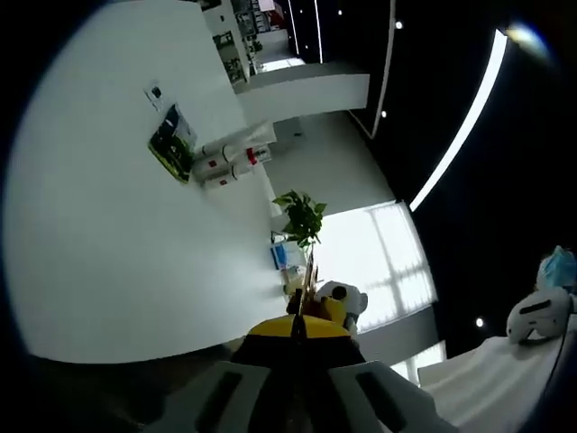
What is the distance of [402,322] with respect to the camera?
211.6 cm

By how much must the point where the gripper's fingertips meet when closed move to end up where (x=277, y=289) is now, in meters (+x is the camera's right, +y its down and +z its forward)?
(-0.094, 0.249, 0.777)

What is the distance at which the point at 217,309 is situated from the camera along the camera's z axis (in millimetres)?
318

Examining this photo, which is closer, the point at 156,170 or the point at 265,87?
the point at 156,170

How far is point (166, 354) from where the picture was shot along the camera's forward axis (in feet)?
0.492

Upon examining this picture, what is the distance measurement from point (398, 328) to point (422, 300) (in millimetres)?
543

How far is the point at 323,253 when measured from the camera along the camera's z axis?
102.60 inches

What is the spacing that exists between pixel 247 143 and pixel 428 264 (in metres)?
2.989

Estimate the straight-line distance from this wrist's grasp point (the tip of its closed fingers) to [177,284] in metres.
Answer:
0.199

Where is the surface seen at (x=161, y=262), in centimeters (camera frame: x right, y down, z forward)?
(-18.0, 4.5, 20.5)

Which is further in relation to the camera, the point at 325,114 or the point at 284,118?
the point at 325,114

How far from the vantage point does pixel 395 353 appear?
1958 mm

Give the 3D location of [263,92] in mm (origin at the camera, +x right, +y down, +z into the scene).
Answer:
(-462, -1888, 2137)

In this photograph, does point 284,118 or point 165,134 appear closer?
point 165,134

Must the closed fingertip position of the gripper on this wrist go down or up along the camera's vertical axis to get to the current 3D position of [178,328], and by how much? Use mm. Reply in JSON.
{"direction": "down", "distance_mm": 85}

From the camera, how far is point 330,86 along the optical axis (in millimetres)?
2207

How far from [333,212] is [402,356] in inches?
94.43

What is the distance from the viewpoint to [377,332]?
2.119m

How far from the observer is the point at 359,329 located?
7.157 feet

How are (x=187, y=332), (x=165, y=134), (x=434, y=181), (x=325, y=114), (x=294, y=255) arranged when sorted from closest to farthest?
(x=187, y=332)
(x=165, y=134)
(x=294, y=255)
(x=434, y=181)
(x=325, y=114)

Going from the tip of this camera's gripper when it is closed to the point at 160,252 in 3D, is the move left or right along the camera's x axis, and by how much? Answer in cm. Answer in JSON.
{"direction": "left", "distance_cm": 18.1}

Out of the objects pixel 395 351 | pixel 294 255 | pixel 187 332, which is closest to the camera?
pixel 187 332

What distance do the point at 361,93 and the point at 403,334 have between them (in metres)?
3.664

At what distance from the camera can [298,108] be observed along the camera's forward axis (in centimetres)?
251.2

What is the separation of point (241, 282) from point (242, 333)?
0.454 feet

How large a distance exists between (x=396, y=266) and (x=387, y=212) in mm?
844

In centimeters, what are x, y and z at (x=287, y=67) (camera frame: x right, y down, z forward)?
(-15.6, -257.1, 223.7)
